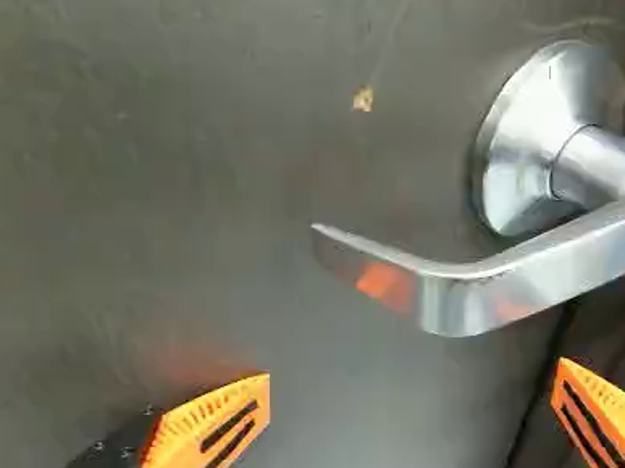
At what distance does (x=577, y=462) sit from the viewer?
0.254 m

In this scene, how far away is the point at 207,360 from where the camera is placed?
162mm

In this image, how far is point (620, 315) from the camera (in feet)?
0.632

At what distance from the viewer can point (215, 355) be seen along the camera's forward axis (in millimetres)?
162

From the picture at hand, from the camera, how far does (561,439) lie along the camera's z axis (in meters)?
0.265
